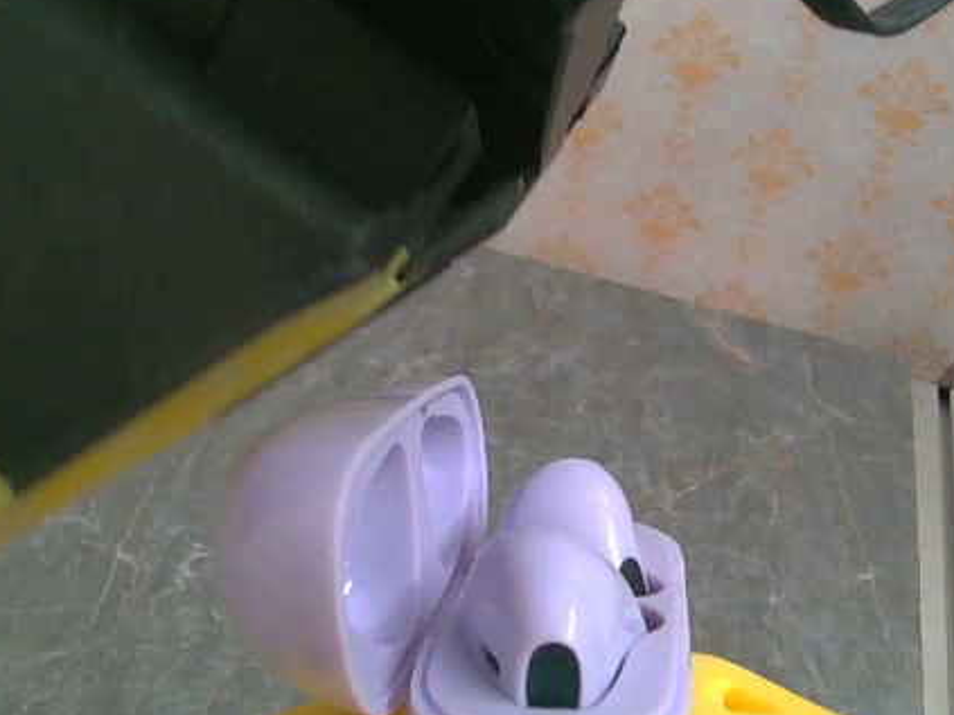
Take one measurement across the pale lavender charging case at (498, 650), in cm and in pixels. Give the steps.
Physical size ≈ 3.2 cm
Edge pixels: (258, 650), (689, 650)
Apparent size = 689 − 258 = 431 px
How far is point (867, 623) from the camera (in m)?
0.424
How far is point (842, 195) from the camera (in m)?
0.626
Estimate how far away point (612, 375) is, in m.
0.562
